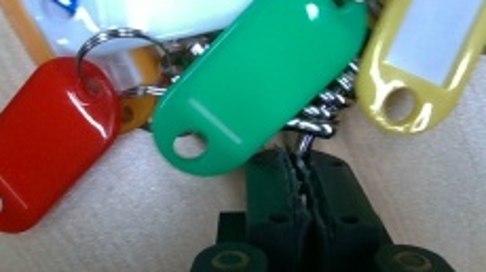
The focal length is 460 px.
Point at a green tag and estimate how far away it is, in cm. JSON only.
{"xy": [263, 68], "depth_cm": 9.0}
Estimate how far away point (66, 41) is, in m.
0.092
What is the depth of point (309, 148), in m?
0.092
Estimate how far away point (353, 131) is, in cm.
10.5
